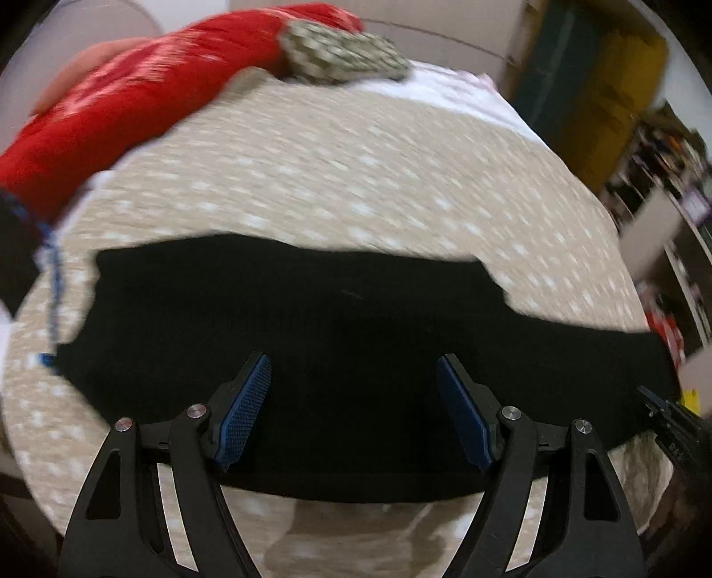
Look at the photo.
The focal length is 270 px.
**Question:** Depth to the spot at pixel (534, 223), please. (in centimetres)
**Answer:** Around 28.7 centimeters.

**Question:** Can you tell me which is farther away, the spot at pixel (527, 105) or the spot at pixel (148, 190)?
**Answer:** The spot at pixel (527, 105).

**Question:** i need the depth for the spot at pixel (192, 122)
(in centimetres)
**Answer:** Around 34.1 centimeters.

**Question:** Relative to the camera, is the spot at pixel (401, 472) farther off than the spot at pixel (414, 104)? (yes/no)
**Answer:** No.

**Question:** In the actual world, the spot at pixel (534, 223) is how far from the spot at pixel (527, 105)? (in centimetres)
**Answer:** Around 308.5 centimeters.

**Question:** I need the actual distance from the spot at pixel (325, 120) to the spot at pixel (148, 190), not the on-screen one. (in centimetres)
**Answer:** Around 27.2 centimeters.

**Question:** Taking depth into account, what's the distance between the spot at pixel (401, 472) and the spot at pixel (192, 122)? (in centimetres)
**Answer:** Around 53.5 centimeters.

